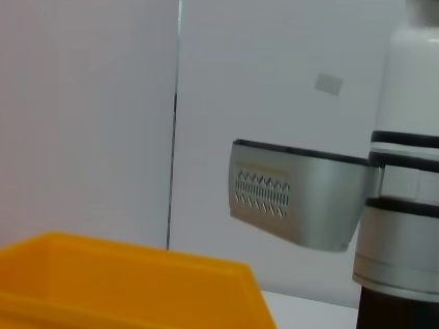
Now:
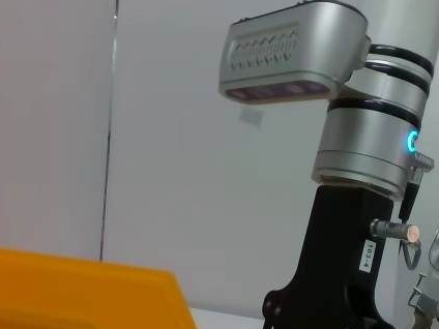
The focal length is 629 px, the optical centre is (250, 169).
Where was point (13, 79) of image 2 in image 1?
[74, 48]
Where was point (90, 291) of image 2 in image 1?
[159, 282]
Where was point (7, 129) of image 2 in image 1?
[69, 104]
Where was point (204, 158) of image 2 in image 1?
[276, 131]
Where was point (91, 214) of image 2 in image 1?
[158, 191]
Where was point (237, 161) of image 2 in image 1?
[313, 134]
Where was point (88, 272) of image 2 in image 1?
[156, 262]
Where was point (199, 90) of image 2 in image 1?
[271, 56]
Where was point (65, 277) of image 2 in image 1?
[132, 267]
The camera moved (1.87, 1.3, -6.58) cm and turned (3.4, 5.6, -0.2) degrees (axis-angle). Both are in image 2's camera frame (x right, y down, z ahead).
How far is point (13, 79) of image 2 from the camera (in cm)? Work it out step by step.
In image 1: (74, 48)
Lens distortion: small
Without the rotation = (74, 48) rotated by (-3.4, -5.6, 0.2) degrees = (8, 82)
Shift in x = 8 − 13 = -5 px, too small to triangulate
Depth ≈ 67.0 cm
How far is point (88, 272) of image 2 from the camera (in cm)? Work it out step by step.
In image 1: (156, 262)
Lens distortion: small
Without the rotation = (156, 262) rotated by (-3.4, -5.6, 0.2) degrees = (90, 302)
Shift in y = 302 − 272 = 30 px
Pixels from centre = 302 − 169 = 133 px
Depth = (focal length × move down − pixels from centre × move ahead) ÷ shift = (629 × 1.3 − 133 × (-6.58)) ÷ 30 = (817.7 − (-875.14)) ÷ 30 = 1692.84 ÷ 30 = 56.4 cm
